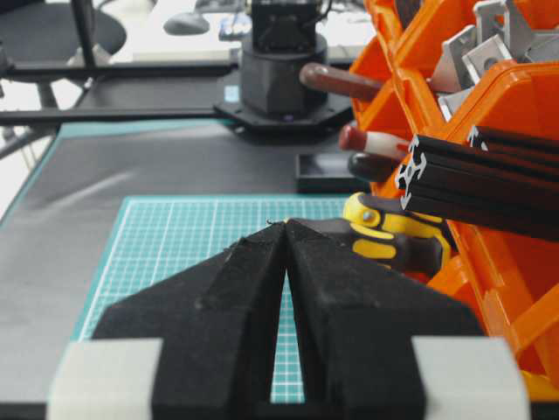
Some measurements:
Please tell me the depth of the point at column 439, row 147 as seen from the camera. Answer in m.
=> Maybe 0.188 m.
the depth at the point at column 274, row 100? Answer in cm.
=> Its depth is about 68.2 cm.
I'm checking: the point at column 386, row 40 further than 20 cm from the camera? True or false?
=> true
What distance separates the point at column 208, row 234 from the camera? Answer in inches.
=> Roughly 22.6 in.
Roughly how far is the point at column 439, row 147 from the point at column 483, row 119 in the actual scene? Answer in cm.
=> Best guess: 3.9 cm.
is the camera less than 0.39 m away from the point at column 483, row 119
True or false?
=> true
